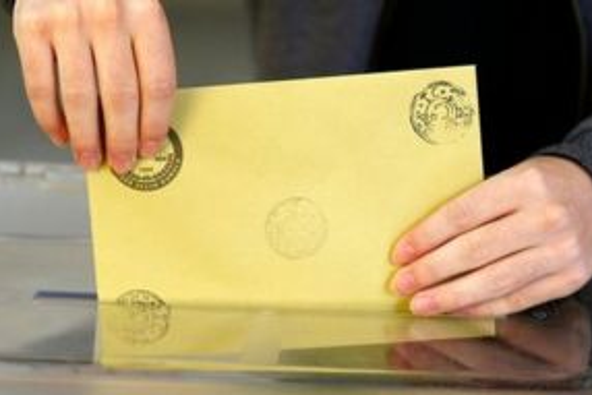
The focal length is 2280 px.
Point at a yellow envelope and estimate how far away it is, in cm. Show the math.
Location: (286, 191)
Edge pixels: (96, 253), (477, 125)
Span in pixels = sqrt((477 - 96)**2 + (253 - 125)**2) = 402 px
Real span ~ 20.0 cm
Distance = focal length * real span / span in pixels = 2280 * 20.0 / 402 = 113.4 cm
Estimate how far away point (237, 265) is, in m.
1.160
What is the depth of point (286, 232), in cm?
113.9
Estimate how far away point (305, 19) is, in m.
1.485
